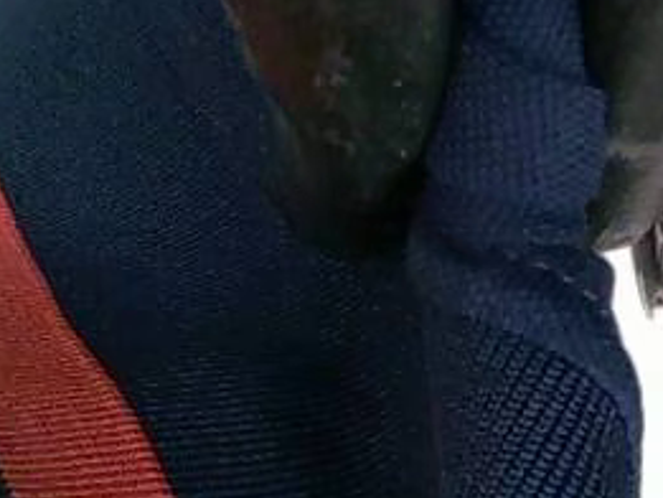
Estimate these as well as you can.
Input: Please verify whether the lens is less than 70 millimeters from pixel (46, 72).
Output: No.
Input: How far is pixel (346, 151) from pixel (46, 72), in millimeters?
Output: About 65 millimeters apart.
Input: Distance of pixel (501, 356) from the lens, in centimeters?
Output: Estimated at 7.7 centimeters.
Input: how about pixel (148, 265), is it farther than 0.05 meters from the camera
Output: Yes.
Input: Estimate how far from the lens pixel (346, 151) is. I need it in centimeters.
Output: That's 8.1 centimeters.
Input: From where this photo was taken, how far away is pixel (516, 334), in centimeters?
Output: It's about 7.6 centimeters away.
